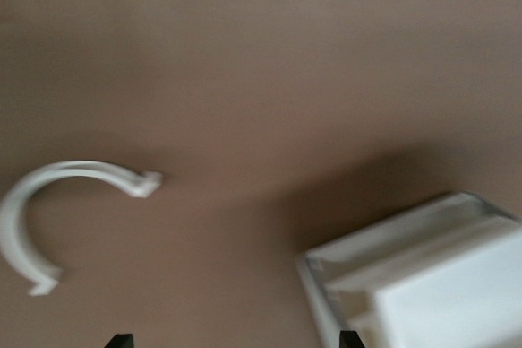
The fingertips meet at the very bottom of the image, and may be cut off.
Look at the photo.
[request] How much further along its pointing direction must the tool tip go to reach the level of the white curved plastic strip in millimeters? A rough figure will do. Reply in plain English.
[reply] That'd be 211 mm.
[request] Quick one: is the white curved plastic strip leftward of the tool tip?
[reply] yes
